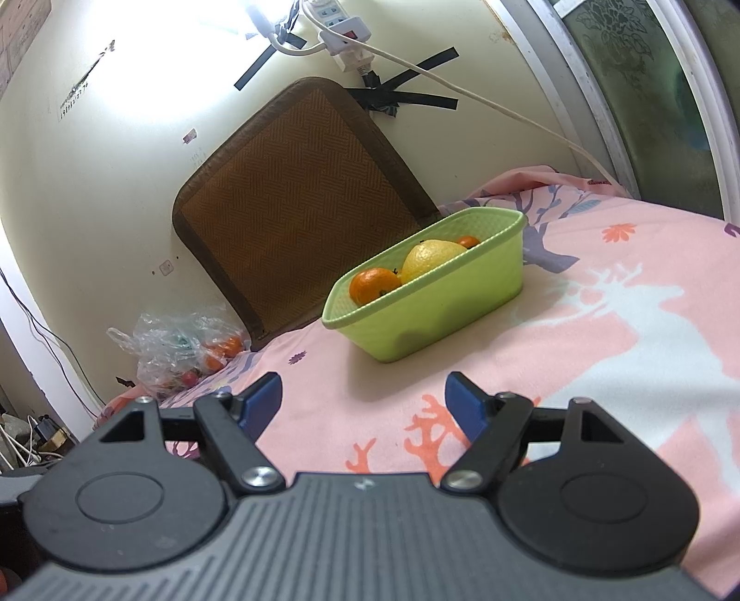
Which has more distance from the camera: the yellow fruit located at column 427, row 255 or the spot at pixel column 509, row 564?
the yellow fruit located at column 427, row 255
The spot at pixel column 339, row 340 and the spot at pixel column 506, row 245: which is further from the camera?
the spot at pixel column 339, row 340
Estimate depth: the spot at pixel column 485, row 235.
12.5 inches
